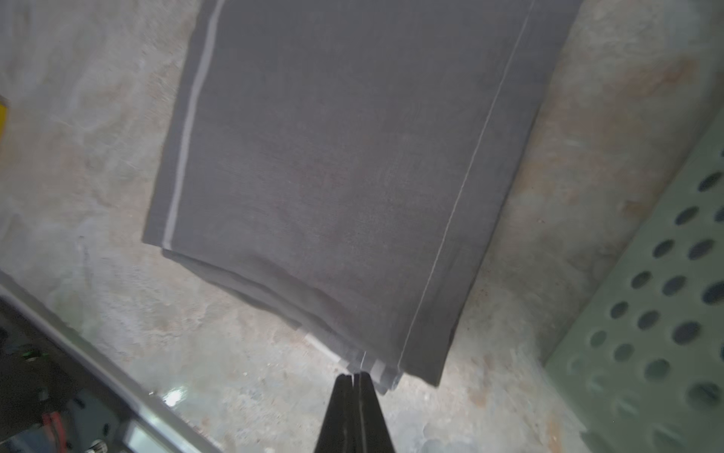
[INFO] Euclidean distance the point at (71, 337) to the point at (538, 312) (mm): 387
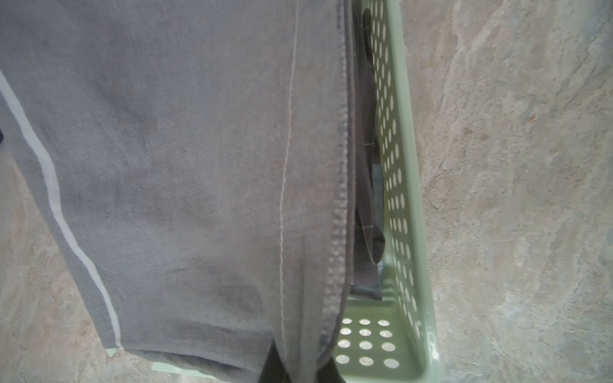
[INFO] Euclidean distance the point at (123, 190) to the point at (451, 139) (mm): 258
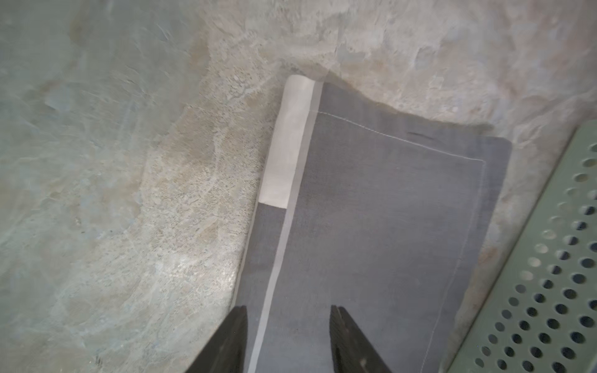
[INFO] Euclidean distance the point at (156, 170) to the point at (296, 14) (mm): 147
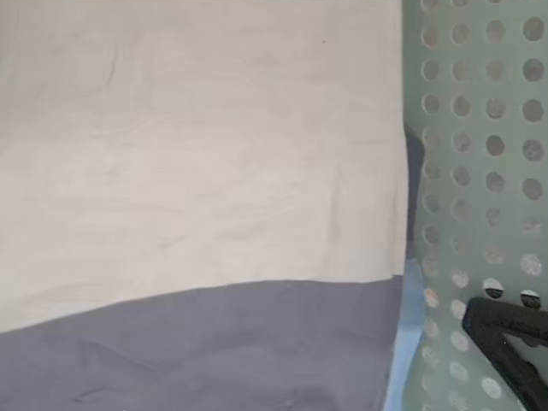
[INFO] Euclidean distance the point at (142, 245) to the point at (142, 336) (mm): 34
